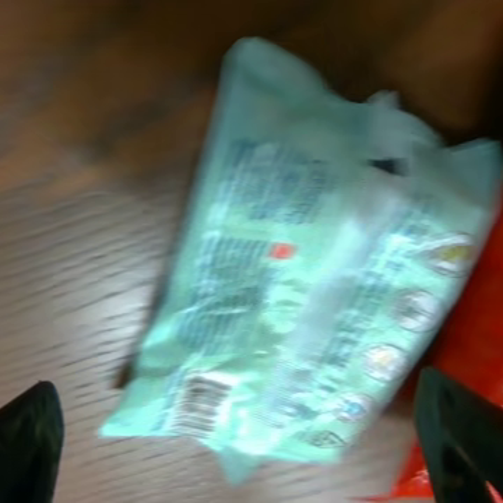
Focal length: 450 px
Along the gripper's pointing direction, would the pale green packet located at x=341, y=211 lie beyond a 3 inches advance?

no

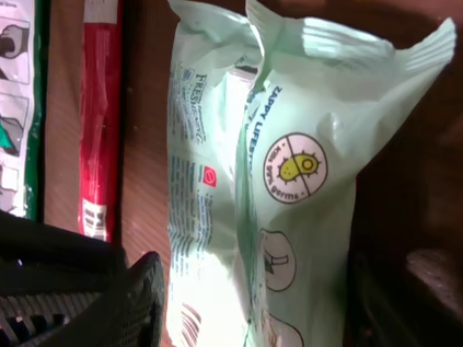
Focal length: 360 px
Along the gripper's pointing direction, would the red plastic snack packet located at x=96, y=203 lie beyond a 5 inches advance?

no

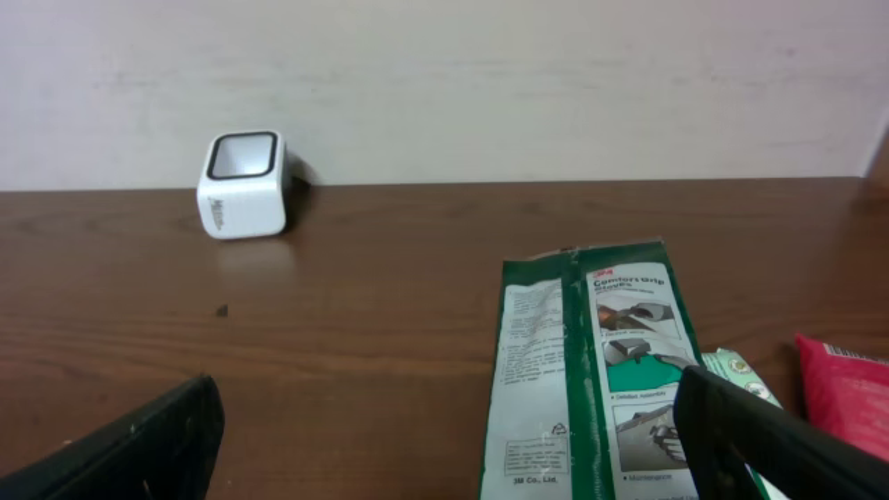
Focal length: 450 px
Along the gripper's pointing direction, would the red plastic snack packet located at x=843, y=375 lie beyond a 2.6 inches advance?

yes

